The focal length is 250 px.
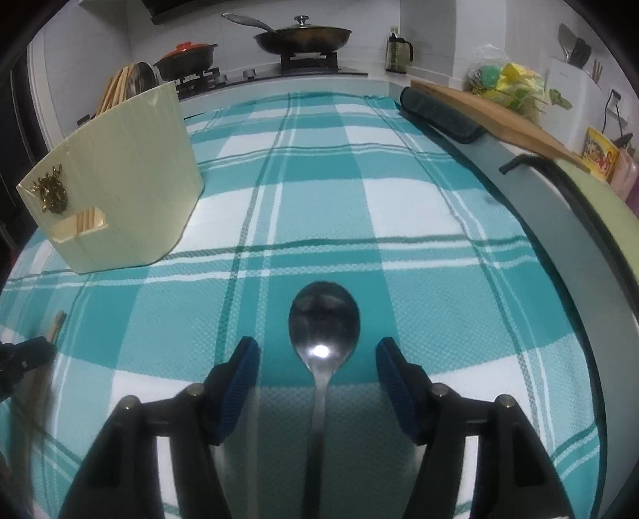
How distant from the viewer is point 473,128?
199 mm

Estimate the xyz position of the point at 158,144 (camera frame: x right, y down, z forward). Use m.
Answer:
(-0.118, -0.100, 0.138)

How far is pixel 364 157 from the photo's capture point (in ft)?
0.812

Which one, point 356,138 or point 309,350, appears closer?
point 309,350

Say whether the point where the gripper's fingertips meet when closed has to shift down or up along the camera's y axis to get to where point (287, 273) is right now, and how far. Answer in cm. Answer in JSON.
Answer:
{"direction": "up", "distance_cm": 3.8}

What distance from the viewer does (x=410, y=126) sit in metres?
0.344

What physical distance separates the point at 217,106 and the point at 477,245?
0.620m

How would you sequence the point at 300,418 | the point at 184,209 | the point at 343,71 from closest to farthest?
1. the point at 300,418
2. the point at 184,209
3. the point at 343,71

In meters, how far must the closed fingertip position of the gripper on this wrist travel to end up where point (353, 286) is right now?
0.040

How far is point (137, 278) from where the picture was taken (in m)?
0.158

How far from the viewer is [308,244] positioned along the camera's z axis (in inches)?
6.57

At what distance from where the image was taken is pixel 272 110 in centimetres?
41.2

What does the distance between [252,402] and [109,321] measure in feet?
0.426

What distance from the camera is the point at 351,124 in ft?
1.071

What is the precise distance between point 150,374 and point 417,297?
0.165 meters

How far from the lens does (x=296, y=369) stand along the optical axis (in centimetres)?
11.5

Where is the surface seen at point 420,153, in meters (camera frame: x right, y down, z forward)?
(0.134, -0.156, 0.264)

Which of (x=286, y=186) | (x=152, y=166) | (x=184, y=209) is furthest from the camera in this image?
(x=286, y=186)

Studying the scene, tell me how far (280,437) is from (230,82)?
80.6 centimetres

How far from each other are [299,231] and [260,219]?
0.117ft

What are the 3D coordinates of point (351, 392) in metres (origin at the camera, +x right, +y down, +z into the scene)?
(0.017, 0.055, 0.107)

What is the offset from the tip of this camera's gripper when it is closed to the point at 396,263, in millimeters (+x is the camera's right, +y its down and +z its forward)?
(51, -45, 24)

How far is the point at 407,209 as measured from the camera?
186 millimetres

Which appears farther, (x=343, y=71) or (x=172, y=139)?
(x=343, y=71)

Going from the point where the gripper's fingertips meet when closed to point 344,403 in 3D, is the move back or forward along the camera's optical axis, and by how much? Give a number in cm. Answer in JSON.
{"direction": "back", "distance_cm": 2.6}

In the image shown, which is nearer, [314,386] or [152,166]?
[314,386]

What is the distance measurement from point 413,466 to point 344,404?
4.7 centimetres
